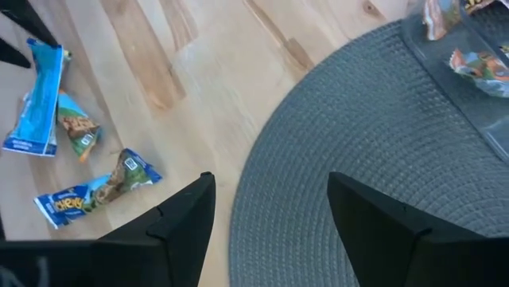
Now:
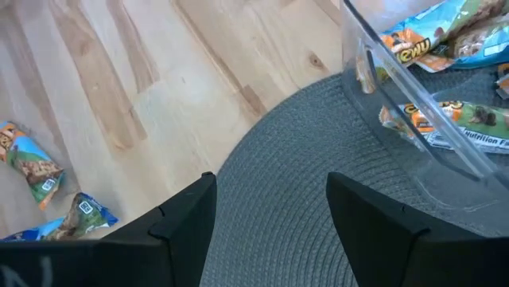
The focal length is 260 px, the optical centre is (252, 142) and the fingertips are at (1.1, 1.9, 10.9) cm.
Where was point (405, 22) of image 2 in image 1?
out of view
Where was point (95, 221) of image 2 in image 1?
[139, 178]
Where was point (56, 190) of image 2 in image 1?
[93, 145]
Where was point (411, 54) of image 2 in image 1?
out of view
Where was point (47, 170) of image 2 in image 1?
[85, 125]
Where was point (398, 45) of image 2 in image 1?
out of view
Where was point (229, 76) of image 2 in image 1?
[272, 29]
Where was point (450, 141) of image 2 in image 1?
out of view
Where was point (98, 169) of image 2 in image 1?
[139, 128]
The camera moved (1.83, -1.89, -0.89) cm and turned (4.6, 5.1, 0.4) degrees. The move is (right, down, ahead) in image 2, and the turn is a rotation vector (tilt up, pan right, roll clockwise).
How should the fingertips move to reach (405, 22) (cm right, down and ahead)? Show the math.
In image 1: out of view, so can't triangulate
Depth: about 20.1 cm
Right of the camera = (x - centre x) * depth / focal length = (405 - 252) * 20.1 / 260 = 11.8 cm
Down from the camera = (y - centre y) * depth / focal length = (22 - 142) * 20.1 / 260 = -9.3 cm
Offset = (right, down, depth) - fingertips = (11.8, -9.3, 20.1) - (1.1, 1.9, 10.9) = (10.7, -11.2, 9.2) cm
Would the fingertips close on that exact spot? no
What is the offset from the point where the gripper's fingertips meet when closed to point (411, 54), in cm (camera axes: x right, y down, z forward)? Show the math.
In image 1: out of view, so can't triangulate
Depth: about 18.8 cm
Right of the camera = (x - centre x) * depth / focal length = (411 - 252) * 18.8 / 260 = 11.5 cm
Down from the camera = (y - centre y) * depth / focal length = (54 - 142) * 18.8 / 260 = -6.4 cm
Offset = (right, down, depth) - fingertips = (11.5, -6.4, 18.8) - (1.1, 1.9, 10.9) = (10.4, -8.3, 7.9) cm
Would the fingertips close on that exact spot? no
